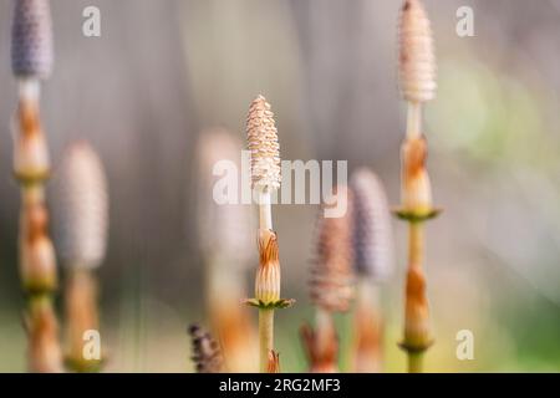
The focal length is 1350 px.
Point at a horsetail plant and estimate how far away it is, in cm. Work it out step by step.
Position in the image: (265, 233)
Edge pixels: (260, 96), (268, 367)
Apparent span = sqrt((268 - 260)**2 + (367 - 96)**2) = 271 px
Physical span ~ 7.0 cm
Depth = focal length * physical span / apparent span = 1350 * 7.0 / 271 = 34.9 cm
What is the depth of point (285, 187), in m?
0.368
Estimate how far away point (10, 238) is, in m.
0.371
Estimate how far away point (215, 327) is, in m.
0.368
